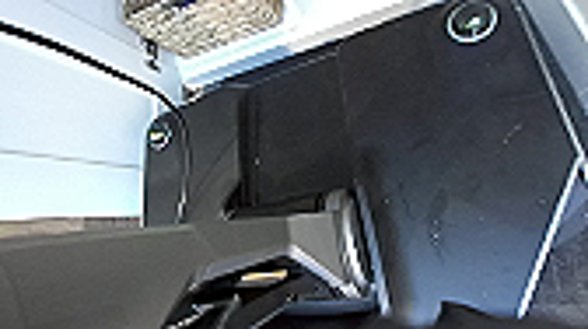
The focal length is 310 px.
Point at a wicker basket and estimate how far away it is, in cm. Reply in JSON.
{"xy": [194, 26], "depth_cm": 69.6}
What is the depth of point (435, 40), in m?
0.404
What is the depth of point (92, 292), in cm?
10.6
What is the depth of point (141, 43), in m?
0.734
